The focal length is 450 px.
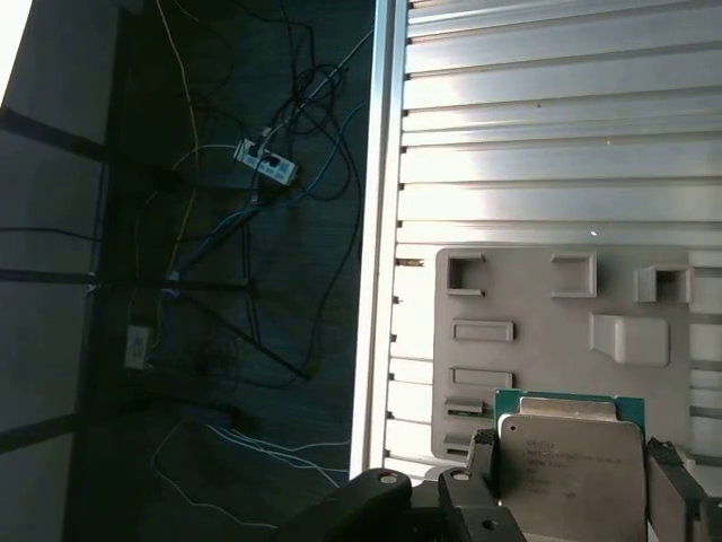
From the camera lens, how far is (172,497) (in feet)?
4.68

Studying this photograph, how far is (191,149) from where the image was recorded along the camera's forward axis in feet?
4.91

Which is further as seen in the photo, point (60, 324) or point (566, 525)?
point (60, 324)

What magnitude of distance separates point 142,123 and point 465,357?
63.32 inches

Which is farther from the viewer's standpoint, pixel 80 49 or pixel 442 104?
pixel 80 49

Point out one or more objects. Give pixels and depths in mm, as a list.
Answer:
- cpu (564, 446): 139 mm
- grey fixture tray (529, 296): 350 mm
- ribbed counter (540, 134): 366 mm

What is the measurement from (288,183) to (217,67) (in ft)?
1.67

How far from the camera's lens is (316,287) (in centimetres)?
129.0

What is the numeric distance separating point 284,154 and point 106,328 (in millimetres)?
898

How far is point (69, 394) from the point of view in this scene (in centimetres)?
151.9

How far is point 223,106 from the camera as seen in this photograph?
1.45 meters

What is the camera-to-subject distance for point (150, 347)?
1502mm

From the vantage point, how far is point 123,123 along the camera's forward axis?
161.2cm

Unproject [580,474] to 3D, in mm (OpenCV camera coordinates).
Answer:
(68, 60, 136)

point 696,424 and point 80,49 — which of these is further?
point 80,49

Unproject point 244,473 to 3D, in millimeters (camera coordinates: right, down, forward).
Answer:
(-344, 580, 1331)

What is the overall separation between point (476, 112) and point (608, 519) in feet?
1.09

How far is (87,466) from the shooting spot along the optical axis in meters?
1.56
